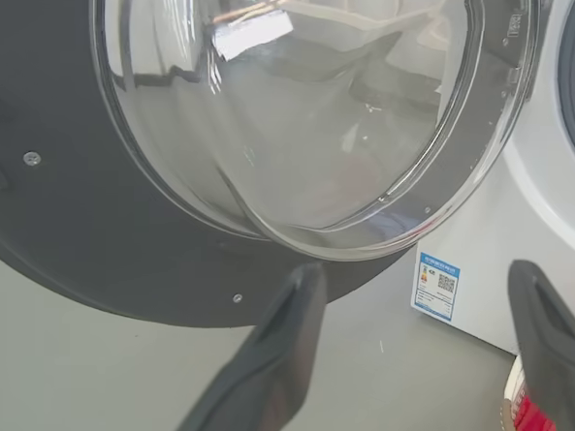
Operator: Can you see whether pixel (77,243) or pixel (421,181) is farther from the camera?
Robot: pixel (421,181)
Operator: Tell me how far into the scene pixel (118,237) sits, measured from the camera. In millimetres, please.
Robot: approximately 318 mm
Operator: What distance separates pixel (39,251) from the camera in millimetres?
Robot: approximately 299 mm
